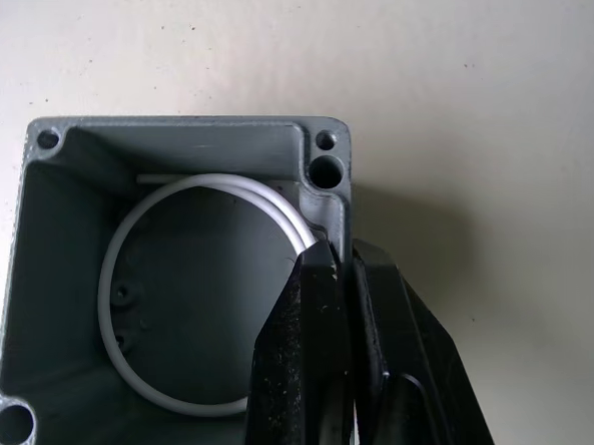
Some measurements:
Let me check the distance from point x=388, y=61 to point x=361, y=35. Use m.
The distance is about 0.013 m.

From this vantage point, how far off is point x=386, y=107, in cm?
It's about 12.8 cm away.

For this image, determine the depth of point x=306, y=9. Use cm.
It's 13.7 cm away.

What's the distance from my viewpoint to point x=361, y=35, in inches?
Looks like 5.2 in.

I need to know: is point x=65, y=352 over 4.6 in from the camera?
no

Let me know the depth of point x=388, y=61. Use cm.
13.1 cm, roughly.

